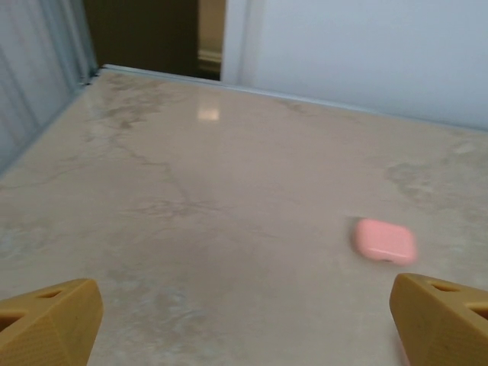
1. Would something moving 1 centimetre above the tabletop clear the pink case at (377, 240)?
No
